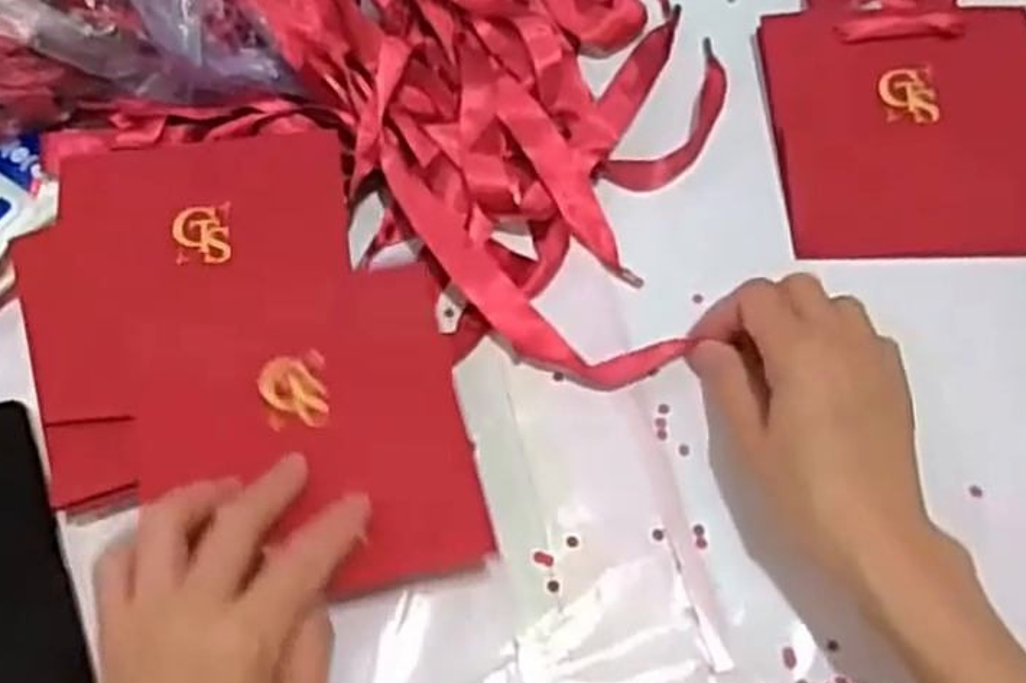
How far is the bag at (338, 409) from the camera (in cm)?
45.4
